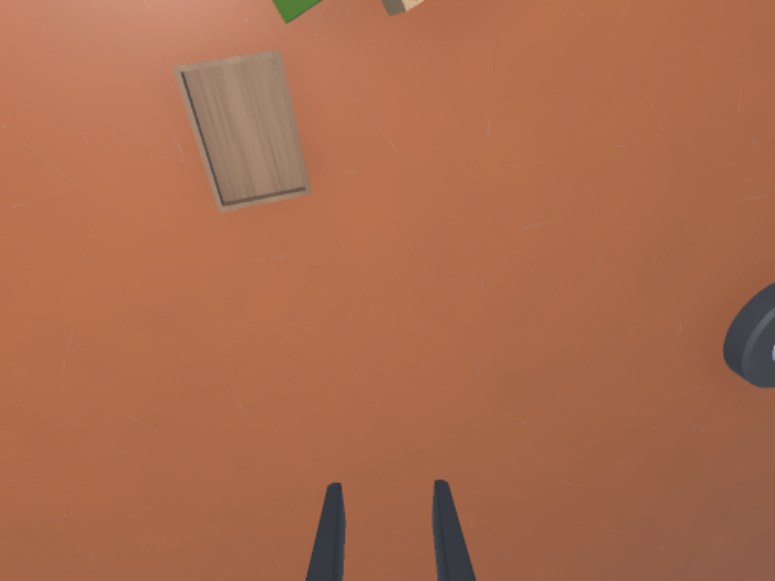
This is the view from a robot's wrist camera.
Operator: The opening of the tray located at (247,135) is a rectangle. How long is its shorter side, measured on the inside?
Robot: 4.1 centimeters
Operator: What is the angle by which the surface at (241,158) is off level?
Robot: 0 deg
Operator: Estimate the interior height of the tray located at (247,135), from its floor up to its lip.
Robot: 0.8 centimeters
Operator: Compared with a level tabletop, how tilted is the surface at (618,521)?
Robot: 0 deg
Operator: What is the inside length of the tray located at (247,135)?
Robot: 6.1 centimeters
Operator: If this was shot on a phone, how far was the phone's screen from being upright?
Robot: 61 deg
